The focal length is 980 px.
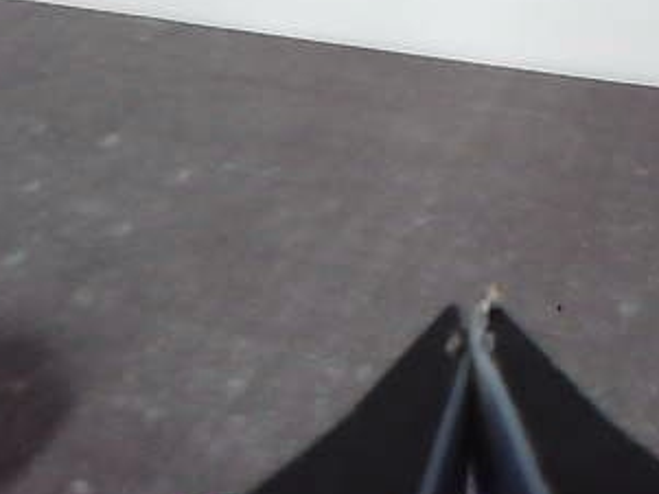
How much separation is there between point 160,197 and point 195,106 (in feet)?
0.411

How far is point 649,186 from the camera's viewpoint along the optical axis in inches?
26.24

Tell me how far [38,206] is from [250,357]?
219 mm

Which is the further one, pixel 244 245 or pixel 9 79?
pixel 9 79

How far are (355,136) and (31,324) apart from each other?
0.264m

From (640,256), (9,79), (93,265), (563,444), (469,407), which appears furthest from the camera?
(9,79)

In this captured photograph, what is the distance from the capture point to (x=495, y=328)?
4.78 inches

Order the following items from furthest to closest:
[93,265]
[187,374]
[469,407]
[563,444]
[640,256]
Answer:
[93,265] > [640,256] > [187,374] > [469,407] > [563,444]

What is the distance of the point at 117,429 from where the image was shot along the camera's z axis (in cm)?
54.0

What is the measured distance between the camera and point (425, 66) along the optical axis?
826 mm

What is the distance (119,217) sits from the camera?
0.685 metres

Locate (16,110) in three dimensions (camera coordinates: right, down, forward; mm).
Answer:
(-242, -109, 810)

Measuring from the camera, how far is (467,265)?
617mm

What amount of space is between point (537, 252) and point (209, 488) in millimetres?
246

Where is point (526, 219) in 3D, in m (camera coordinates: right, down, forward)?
(0.130, -0.017, 0.648)

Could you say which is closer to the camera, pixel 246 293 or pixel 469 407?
pixel 469 407

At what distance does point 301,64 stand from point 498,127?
0.195m

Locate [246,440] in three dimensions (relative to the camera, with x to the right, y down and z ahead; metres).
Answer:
(-0.041, 0.097, 0.526)

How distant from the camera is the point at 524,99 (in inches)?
30.40

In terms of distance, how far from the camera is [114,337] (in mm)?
594

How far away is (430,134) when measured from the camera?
739 millimetres

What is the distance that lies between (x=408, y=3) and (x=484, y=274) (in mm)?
315

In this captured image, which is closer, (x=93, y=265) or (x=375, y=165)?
(x=93, y=265)
